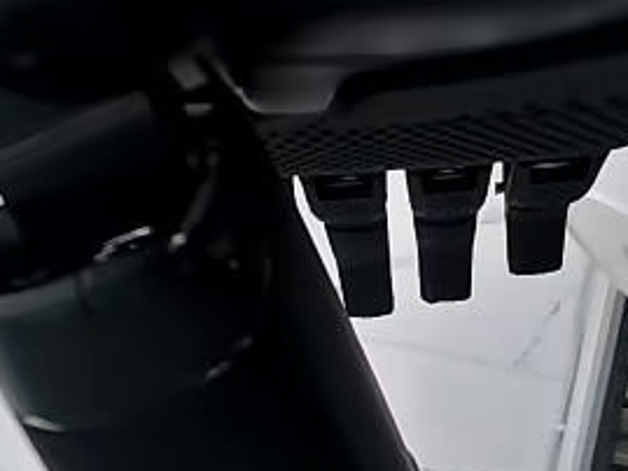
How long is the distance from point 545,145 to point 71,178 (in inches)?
2.34

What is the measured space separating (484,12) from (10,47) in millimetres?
36

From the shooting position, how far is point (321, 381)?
2.57 inches

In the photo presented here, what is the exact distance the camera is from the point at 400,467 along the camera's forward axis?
0.238ft

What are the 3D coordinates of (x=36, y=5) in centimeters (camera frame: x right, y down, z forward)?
(-2.0, -1.6, 5.5)

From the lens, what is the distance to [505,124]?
0.279 feet

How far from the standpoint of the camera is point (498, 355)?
0.710m

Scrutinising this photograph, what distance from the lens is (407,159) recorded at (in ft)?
0.331

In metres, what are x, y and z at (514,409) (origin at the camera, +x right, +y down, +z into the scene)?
(0.207, 0.177, 0.694)

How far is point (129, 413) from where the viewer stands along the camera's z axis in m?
0.059

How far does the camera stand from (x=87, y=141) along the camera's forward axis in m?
0.059

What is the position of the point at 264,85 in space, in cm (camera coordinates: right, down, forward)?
(-0.4, -1.2, 6.1)

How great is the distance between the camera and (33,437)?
0.204 feet

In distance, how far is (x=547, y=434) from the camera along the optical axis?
681 mm
